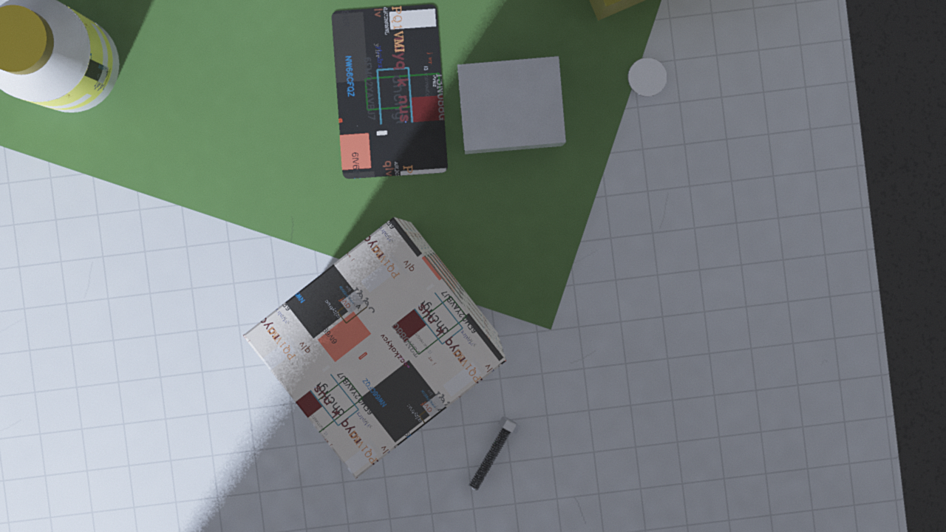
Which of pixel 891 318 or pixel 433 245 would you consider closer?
pixel 433 245

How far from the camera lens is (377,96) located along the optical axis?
81.6 centimetres

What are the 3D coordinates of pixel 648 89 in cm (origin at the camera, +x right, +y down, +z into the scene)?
(9.0, -9.0, 81.5)

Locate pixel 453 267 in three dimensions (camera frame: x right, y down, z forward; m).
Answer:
(-0.010, 0.001, 0.818)

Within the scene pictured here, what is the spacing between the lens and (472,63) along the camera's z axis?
78.6 cm

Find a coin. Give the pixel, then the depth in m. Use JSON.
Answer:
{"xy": [647, 77], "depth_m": 0.815}

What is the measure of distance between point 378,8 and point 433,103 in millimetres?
56

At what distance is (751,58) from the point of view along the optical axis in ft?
2.684

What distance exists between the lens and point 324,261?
81.9cm

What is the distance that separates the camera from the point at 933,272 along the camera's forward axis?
4.684 feet

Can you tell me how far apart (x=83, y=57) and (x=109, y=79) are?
0.059 meters

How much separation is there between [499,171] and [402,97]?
2.46 inches

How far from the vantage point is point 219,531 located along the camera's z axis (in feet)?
2.694

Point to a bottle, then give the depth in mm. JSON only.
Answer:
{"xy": [55, 55], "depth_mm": 728}

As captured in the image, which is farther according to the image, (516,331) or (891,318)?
(891,318)

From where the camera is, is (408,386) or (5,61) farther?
(5,61)

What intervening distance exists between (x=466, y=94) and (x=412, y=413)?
21.5 centimetres

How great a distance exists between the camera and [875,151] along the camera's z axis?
142.6 centimetres

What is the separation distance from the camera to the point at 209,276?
2.687 feet
